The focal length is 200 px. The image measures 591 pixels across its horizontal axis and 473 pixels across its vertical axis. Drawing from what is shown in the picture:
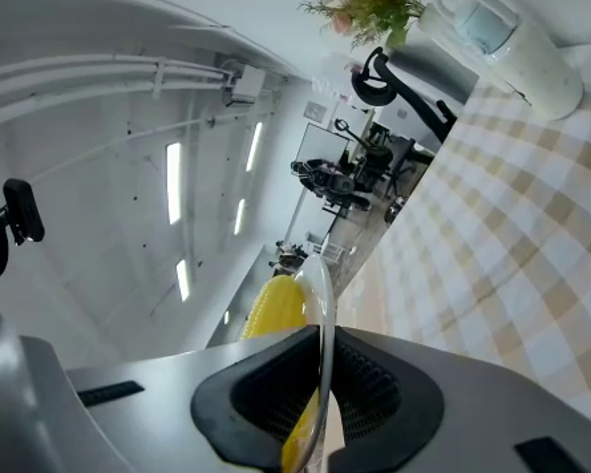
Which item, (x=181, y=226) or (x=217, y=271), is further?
(x=217, y=271)

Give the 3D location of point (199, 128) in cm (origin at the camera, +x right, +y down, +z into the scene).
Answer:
(-175.7, -189.0, 321.2)

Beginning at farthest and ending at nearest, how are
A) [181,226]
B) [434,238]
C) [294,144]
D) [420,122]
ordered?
1. [294,144]
2. [181,226]
3. [420,122]
4. [434,238]

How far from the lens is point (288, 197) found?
5.136 meters

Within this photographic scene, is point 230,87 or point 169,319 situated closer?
point 230,87

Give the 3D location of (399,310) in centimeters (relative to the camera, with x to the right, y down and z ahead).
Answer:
(20.4, 15.2, 35.8)

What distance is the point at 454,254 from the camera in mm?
258

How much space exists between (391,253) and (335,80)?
3.992 feet

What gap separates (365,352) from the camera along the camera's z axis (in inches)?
2.91

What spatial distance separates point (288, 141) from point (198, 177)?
2325 mm

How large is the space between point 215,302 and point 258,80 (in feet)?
16.727

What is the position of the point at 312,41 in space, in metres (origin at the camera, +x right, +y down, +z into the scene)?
(0.059, -1.171, 0.908)

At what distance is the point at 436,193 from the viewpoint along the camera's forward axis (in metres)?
0.365

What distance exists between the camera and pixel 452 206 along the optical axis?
29.9 centimetres

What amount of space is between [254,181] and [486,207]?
17.691ft

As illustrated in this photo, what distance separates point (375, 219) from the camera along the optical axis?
9.273ft

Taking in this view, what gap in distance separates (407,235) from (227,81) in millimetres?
3237

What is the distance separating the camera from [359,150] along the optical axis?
8.764 ft

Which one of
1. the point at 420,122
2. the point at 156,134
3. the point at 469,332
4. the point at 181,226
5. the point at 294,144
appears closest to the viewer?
the point at 469,332

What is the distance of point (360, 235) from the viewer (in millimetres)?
3247

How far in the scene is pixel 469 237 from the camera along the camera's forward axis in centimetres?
23.7

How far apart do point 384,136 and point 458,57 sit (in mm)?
3771

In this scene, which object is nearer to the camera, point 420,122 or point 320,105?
point 420,122
